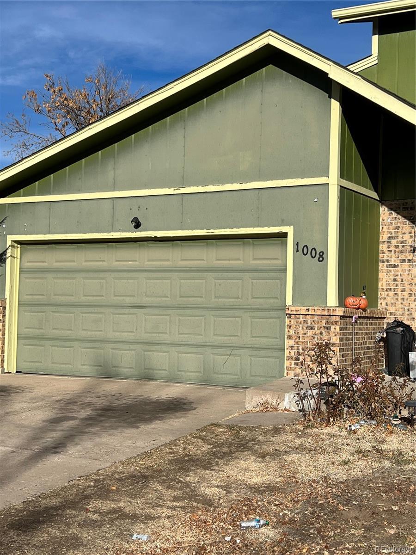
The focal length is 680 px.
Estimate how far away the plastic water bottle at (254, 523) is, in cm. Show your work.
Endpoints: (239, 523), (268, 523)
Physical span ≈ 20.6 cm
Span in pixels = 268 − 239 = 29 px
Distance from the camera = focal length × physical span / span in pixels = 680 × 20.6 / 29 = 483.0 cm
